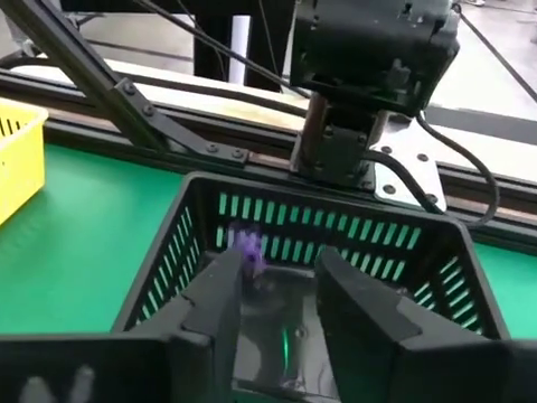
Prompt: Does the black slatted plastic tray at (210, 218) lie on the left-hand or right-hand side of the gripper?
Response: Left.

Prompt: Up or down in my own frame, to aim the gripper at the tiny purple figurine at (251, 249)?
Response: Down.

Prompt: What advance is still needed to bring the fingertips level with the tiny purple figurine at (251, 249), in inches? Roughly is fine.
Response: 4 inches.

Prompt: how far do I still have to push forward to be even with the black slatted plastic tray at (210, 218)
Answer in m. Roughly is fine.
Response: 0.11 meters.

